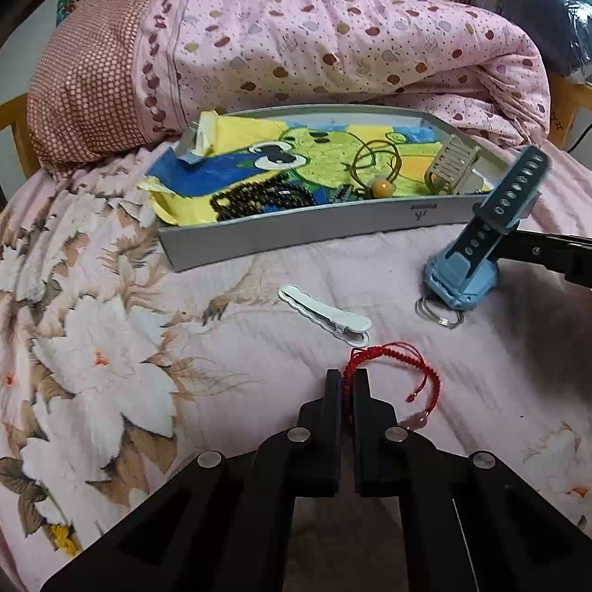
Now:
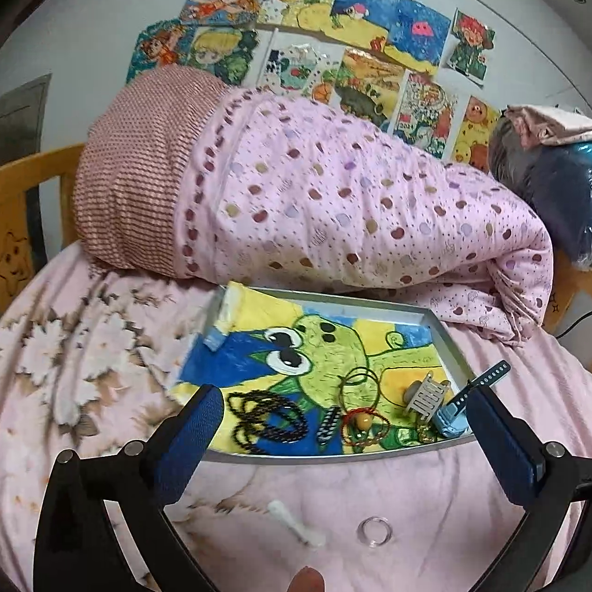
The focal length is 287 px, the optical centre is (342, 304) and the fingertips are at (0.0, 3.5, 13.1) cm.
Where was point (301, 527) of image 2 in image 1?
[331, 310]
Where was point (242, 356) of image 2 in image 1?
[226, 168]
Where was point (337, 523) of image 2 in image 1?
[385, 299]
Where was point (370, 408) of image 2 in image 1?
[388, 178]
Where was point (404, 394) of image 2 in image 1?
[422, 172]
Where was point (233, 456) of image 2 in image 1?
[224, 227]
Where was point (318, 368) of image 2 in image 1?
[316, 160]
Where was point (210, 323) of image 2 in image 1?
[185, 149]
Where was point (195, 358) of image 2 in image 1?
[167, 163]
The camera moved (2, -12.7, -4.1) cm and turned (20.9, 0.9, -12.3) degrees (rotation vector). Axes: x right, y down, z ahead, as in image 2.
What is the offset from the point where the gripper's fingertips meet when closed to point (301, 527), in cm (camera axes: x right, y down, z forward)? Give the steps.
Match in image 1: (331, 310)
Lens distortion: too large to triangulate
Estimated depth ~ 18.3 cm
Right of the camera ~ -3.4 cm
Down from the camera ~ 18.4 cm
Offset = (right, down, depth) - fingertips = (-3.4, 18.4, 18.3) - (0.0, 3.5, 13.1) = (-3.4, 14.9, 5.2) cm
Between the fingers? no
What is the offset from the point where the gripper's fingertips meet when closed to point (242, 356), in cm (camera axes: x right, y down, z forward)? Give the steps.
Match in image 1: (226, 168)
Lens distortion: too large to triangulate
Estimated depth ~ 33.3 cm
Right of the camera ~ -12.2 cm
Down from the camera ~ 6.4 cm
Offset = (right, down, depth) - fingertips = (-12.2, 6.4, 33.3) - (0.0, 3.5, 13.1) = (-12.2, 2.9, 20.2) cm
Between the fingers? no
